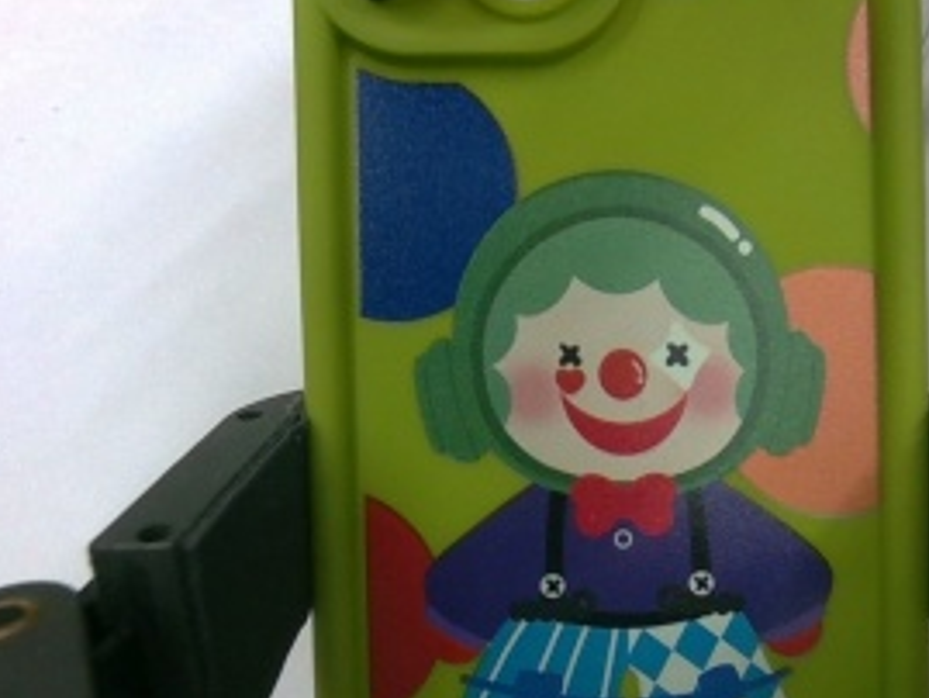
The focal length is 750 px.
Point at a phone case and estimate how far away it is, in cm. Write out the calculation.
Pixel: (613, 257)
Edges: (309, 380), (923, 380)
Size in the image = 923 - 309 = 614 px
Real size ≈ 7.1 cm
Distance from the camera = focal length · real size / size in the image = 750 · 7.1 / 614 = 8.7 cm
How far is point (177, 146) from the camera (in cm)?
23.9
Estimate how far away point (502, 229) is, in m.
0.087
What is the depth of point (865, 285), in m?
0.087
